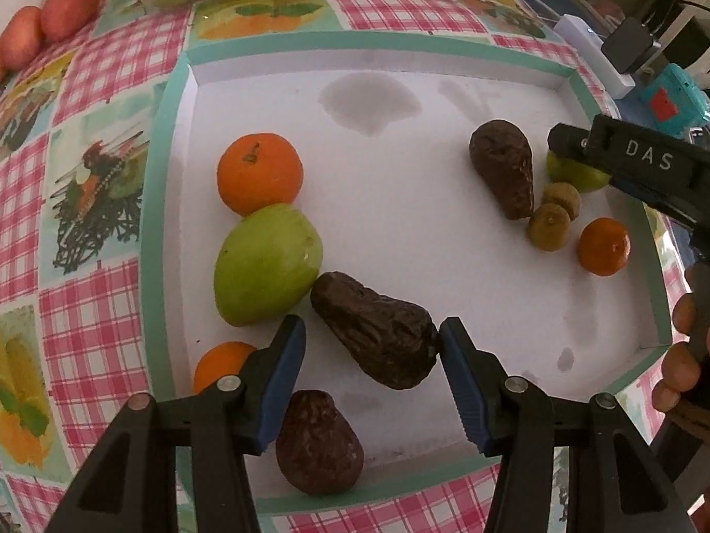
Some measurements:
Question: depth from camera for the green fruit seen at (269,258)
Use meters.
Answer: It's 0.109 meters away.

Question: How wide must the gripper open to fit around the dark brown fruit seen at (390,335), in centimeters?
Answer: I'd say 2.6 centimeters.

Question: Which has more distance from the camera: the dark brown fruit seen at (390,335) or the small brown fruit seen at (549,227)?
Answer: The small brown fruit is the more distant one.

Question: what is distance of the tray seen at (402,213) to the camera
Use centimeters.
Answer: Maybe 16.0 centimeters.

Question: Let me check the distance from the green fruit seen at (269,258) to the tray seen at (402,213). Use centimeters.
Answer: About 7.6 centimeters.

